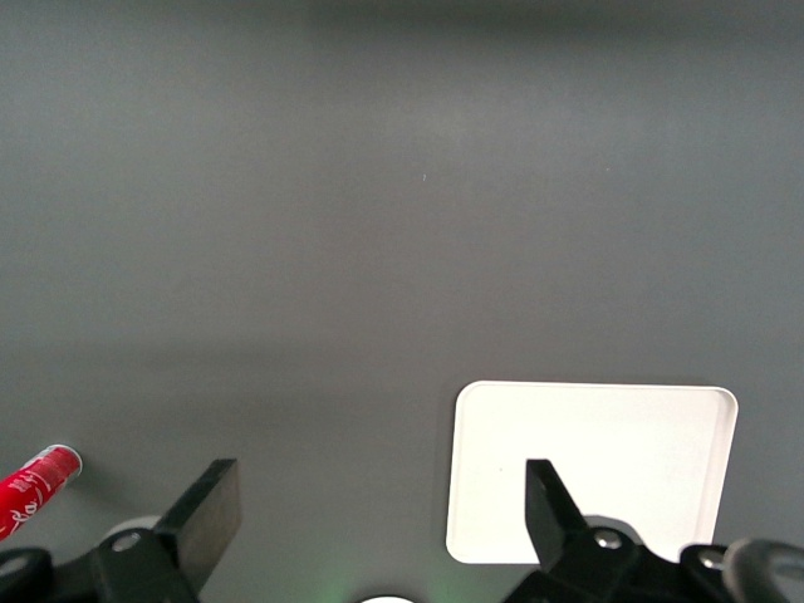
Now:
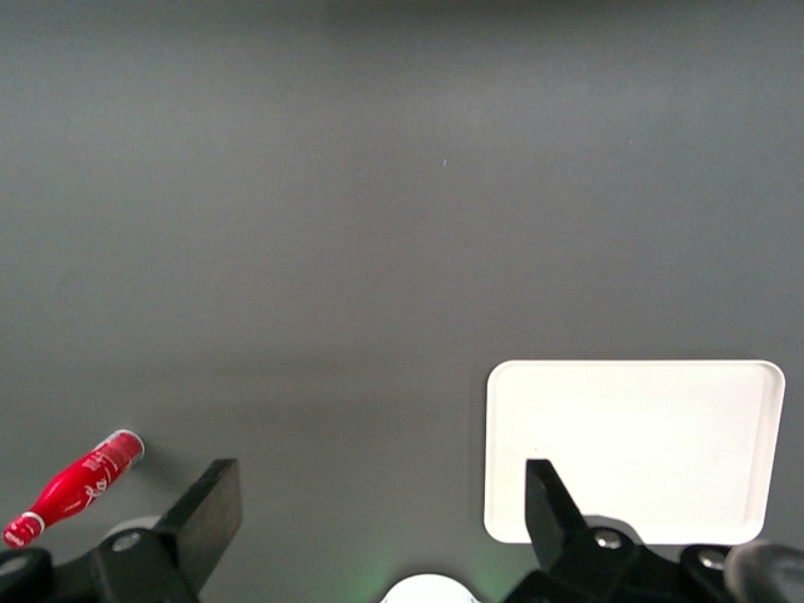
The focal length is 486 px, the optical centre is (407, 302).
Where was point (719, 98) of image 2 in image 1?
[691, 133]
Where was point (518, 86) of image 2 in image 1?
[501, 105]
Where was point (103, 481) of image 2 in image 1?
[33, 504]
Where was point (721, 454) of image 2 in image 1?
[676, 475]
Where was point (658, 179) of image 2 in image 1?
[632, 207]
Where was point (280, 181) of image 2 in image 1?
[250, 185]
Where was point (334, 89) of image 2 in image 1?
[313, 93]
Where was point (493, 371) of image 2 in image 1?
[462, 390]
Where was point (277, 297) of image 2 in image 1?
[240, 306]
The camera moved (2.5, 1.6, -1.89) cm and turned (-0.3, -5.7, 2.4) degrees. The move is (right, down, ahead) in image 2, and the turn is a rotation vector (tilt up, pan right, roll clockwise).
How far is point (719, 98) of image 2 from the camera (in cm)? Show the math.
Same point in image 1: (691, 133)
Lens distortion: small
Without the rotation = (691, 133) rotated by (0.3, 5.7, -2.4) degrees = (753, 105)
Parallax in x = 753 - 719 = 34 px
Pixels from centre = 753 - 407 = 346 px
Depth = (focal length × move right - pixels from centre × move ahead) / parallax = (486 × 2.5 - 346 × (-1.89)) / 34 = (1215 - (-653.94)) / 34 = 1868.94 / 34 = 55.0 cm
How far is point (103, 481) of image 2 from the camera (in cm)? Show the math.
Same point in image 1: (33, 504)
Lens distortion: small
Without the rotation = (33, 504) rotated by (0.3, 5.7, -2.4) degrees = (113, 501)
Parallax in y = 501 - 481 = 20 px
Pixels from centre = 501 - 302 = 199 px
Depth = (focal length × move down - pixels from centre × move ahead) / parallax = (486 × 1.6 - 199 × (-1.89)) / 20 = (777.6 - (-376.11)) / 20 = 1153.71 / 20 = 57.7 cm
